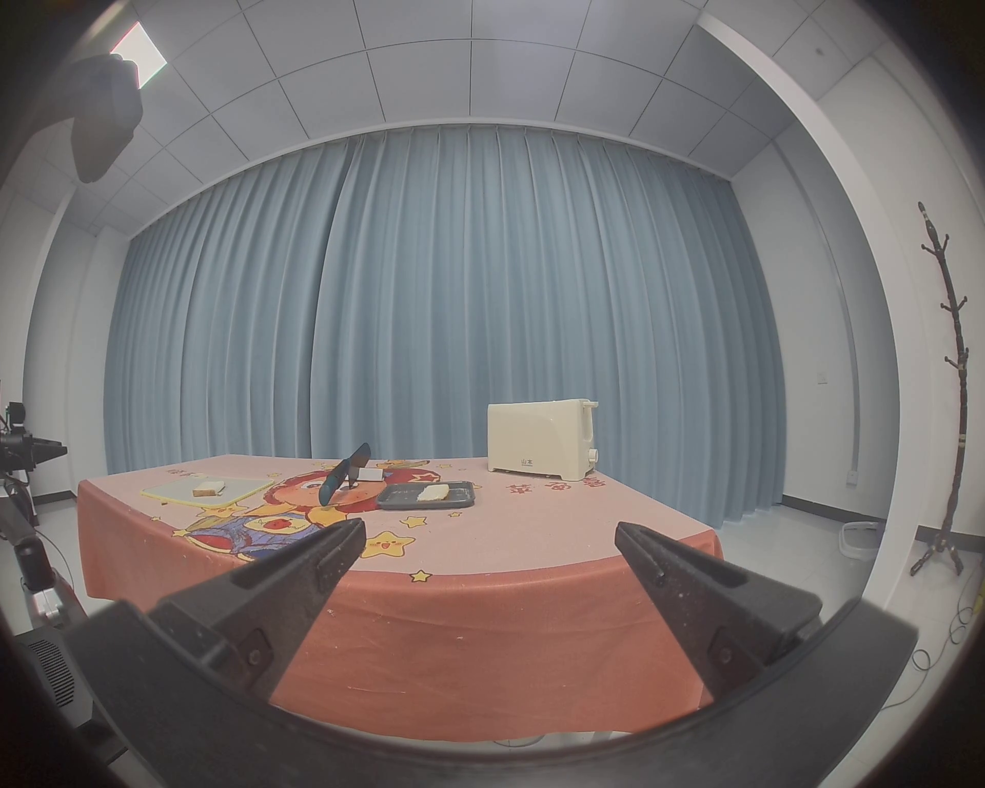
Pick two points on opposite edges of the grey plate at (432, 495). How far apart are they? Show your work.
Real span ≈ 15.9 cm
Endpoints: (376, 497), (474, 494)
Apparent span = √((474 - 376)² + (497 - 494)²) = 98 px
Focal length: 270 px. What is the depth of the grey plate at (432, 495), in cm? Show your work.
Distance from the camera = focal length × real span / apparent span = 270 × 15.9 / 98 = 43.8 cm
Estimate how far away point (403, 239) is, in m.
1.308
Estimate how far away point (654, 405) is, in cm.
135.3
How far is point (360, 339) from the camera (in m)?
1.273
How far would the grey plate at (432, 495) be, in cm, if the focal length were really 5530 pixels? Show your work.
Distance from the camera = focal length × real span / apparent span = 5530 × 15.9 / 98 = 897.2 cm
